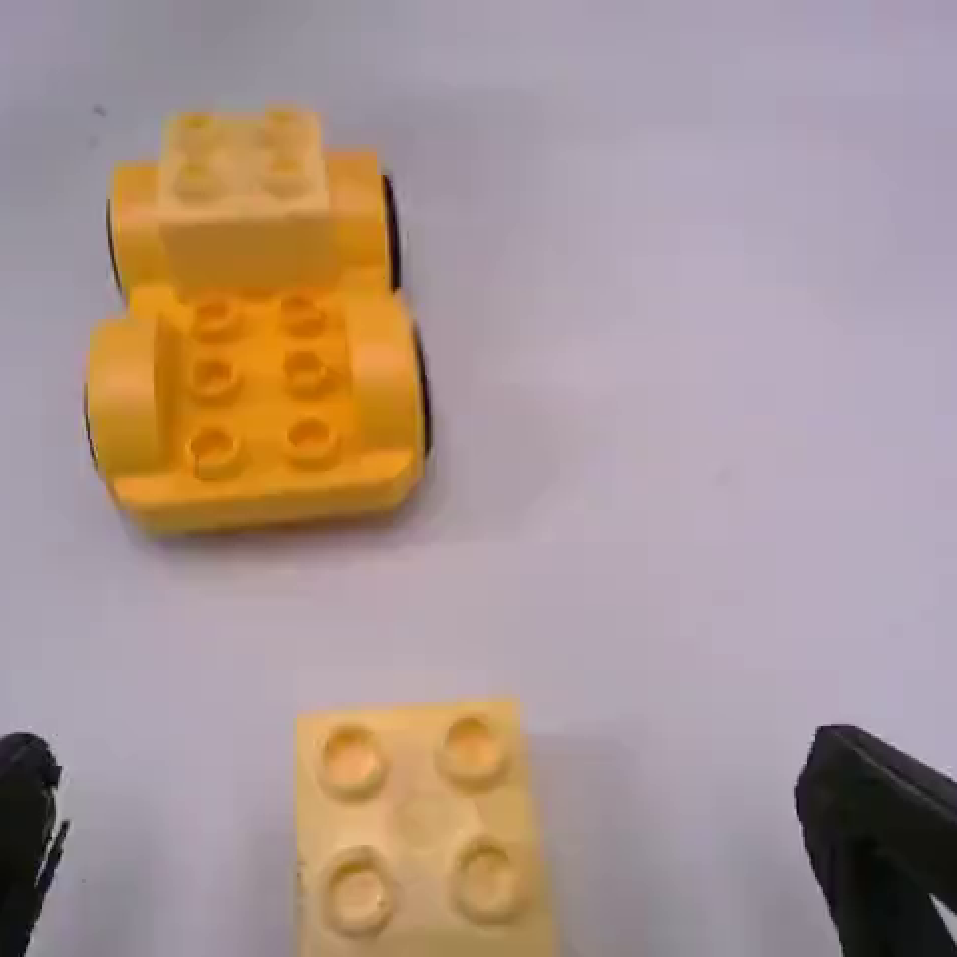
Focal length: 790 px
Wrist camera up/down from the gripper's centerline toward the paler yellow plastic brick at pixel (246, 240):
up
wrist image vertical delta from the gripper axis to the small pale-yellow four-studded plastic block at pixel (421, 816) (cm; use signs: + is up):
-1.4
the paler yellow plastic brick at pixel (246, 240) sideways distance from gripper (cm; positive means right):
-3.7
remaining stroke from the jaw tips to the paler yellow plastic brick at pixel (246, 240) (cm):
8.9
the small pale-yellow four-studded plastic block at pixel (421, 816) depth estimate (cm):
10.6
